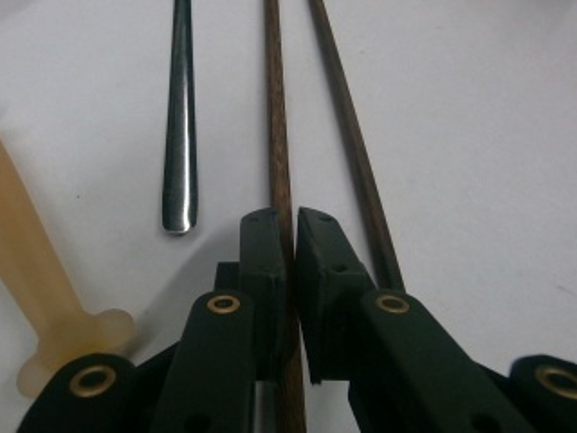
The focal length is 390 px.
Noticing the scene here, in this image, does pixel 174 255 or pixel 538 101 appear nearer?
pixel 174 255

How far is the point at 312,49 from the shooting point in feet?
0.495

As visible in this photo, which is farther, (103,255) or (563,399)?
(103,255)

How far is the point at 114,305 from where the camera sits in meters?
0.101

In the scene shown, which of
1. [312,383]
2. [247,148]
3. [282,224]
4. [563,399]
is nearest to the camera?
[563,399]

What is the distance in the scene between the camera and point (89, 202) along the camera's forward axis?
0.363 ft

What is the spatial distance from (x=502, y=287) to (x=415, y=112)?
67 millimetres

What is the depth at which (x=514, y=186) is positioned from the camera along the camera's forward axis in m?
0.144

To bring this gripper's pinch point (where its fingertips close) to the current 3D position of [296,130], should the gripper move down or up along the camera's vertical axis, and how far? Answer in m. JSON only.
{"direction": "up", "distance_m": 0.037}

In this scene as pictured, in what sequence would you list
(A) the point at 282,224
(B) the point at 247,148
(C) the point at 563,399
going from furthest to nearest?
(B) the point at 247,148 → (A) the point at 282,224 → (C) the point at 563,399

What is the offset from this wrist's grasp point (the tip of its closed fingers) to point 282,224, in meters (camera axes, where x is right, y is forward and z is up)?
(0.000, -0.010, 0.005)

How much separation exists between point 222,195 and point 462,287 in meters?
0.079

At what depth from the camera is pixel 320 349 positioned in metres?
0.076

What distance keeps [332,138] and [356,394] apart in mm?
87

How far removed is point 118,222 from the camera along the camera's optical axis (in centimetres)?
11.0

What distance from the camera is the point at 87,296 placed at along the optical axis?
101mm

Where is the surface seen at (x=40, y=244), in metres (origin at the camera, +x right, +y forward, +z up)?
(-0.062, 0.092, -0.007)

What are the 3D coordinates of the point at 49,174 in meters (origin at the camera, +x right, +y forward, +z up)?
(-0.072, 0.111, 0.013)

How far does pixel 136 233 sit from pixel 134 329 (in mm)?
27

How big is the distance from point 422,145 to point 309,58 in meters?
0.053

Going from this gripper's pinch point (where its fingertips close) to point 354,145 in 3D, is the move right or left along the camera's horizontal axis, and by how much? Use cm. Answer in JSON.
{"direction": "right", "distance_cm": 2.4}

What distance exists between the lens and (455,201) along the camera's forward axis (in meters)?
0.137

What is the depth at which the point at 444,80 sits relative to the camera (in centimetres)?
15.8

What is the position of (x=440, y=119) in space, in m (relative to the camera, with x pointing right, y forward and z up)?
(0.055, 0.149, 0.035)

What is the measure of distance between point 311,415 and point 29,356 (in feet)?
0.233

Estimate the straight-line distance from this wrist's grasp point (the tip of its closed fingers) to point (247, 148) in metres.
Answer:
0.035
